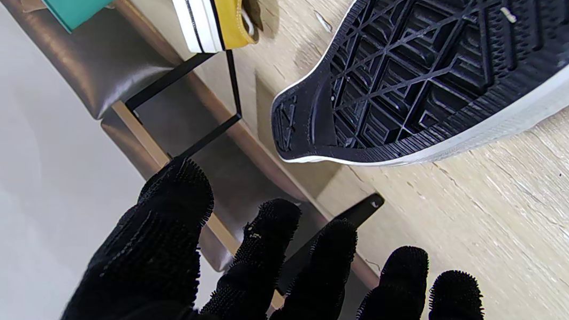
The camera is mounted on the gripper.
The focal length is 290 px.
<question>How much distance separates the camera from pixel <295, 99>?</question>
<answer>8.5 in</answer>
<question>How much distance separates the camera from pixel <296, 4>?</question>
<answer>9.1 in</answer>
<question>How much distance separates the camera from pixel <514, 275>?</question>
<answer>8.9 in</answer>
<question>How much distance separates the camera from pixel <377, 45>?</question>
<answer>5.0 in</answer>
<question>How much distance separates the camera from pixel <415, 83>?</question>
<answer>4.4 in</answer>
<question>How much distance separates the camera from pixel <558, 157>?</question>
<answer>5.8 in</answer>
